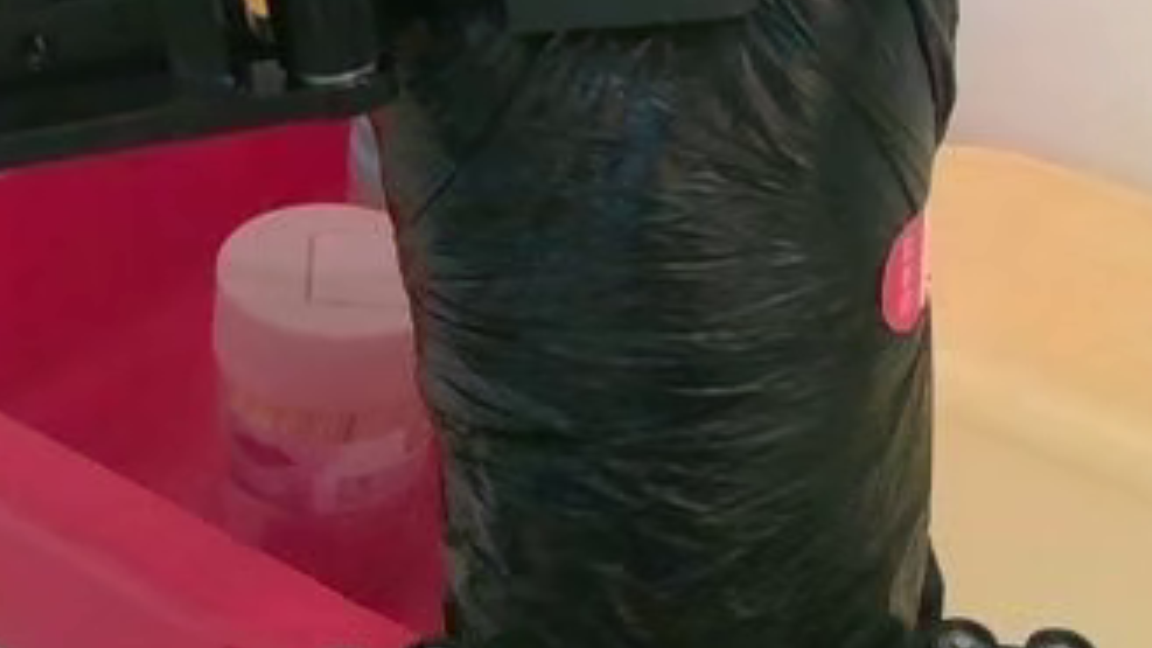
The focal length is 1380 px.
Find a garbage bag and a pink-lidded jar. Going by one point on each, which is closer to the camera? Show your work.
Garbage bag: at (660, 229), depth ≈ 11.3 cm
Pink-lidded jar: at (330, 446), depth ≈ 28.8 cm
Comparison: 11.3 < 28.8
Answer: garbage bag
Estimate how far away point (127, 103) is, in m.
0.088
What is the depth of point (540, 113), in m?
0.110
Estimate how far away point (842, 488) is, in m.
0.128
